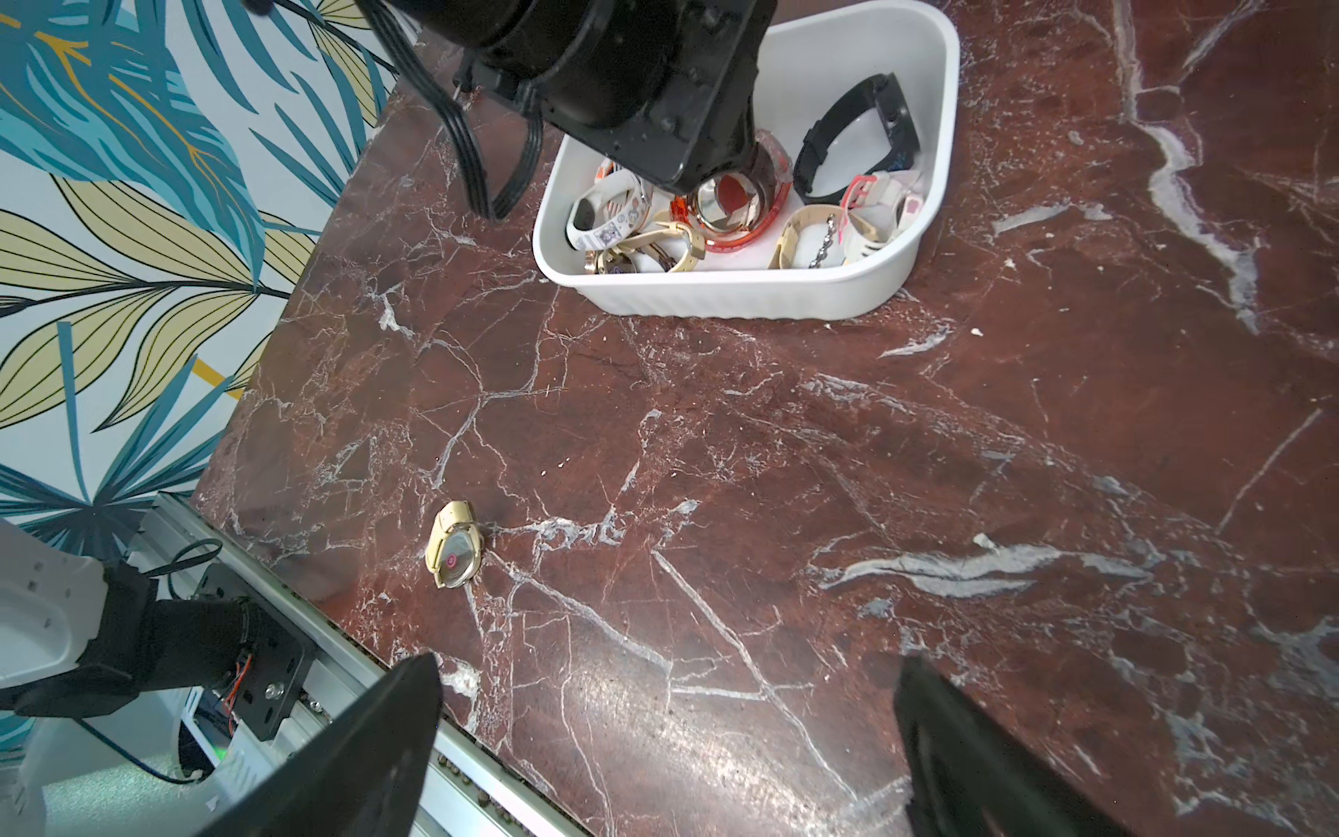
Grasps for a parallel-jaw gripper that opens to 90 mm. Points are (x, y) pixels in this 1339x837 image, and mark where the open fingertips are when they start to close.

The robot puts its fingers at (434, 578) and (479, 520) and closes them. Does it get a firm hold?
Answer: No

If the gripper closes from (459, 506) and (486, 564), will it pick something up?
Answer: Yes

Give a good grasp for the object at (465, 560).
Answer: [[433, 602], [474, 494]]

